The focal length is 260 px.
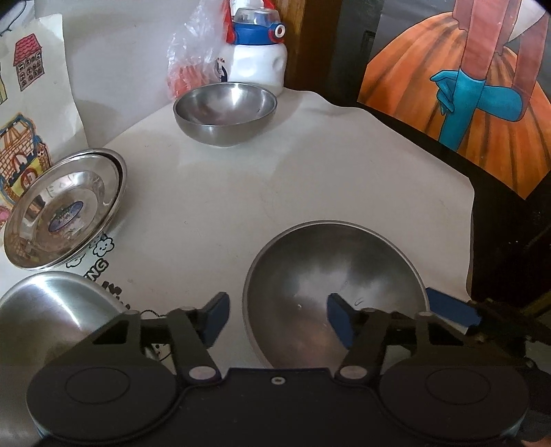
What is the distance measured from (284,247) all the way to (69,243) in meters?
0.210

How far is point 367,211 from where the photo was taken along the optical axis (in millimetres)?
266

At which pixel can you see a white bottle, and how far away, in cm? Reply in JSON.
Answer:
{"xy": [256, 62], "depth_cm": 31.6}

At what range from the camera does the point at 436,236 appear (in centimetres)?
25.8

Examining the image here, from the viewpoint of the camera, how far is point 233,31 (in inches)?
10.95

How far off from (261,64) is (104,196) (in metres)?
0.284

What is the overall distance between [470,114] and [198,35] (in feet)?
2.061

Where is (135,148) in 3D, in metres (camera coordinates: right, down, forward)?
(-0.190, -0.118, 0.294)

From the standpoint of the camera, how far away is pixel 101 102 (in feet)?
0.842

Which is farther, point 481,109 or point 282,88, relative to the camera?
point 481,109

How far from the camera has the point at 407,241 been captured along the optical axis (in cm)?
24.8

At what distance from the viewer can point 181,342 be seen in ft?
0.235

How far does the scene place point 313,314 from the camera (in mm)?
171

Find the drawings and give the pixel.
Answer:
[24, 137]

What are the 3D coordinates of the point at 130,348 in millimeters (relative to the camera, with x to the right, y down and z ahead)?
(-45, 34, 64)

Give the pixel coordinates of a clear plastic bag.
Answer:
(193, 51)

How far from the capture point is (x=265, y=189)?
0.883 ft

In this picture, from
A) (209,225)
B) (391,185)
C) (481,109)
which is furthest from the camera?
(481,109)

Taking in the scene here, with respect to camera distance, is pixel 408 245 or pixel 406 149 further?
pixel 406 149

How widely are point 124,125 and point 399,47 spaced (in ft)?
2.007
